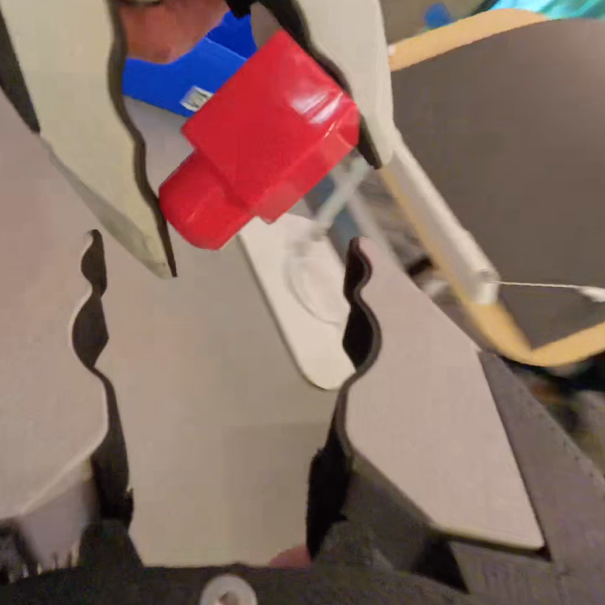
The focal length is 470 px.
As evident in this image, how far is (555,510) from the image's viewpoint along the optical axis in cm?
7.1

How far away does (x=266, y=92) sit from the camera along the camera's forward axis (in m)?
0.123

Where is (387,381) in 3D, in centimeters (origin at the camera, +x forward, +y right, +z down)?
(8.7, 1.4, 1.4)

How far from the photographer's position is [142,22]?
15.7 centimetres

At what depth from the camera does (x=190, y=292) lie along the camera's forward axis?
403 mm

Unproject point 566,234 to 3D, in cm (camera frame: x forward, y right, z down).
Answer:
(41.9, 20.6, -5.6)

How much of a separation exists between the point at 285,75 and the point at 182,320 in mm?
284

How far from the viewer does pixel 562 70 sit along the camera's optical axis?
49.3cm

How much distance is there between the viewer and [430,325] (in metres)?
0.102

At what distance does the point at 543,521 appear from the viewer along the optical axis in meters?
0.069

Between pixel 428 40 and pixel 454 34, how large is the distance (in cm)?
2.5

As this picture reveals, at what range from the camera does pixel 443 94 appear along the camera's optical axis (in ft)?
1.522

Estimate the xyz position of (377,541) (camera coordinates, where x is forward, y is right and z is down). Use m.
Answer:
(0.073, 0.010, 0.035)

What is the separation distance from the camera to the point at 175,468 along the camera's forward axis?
307 mm
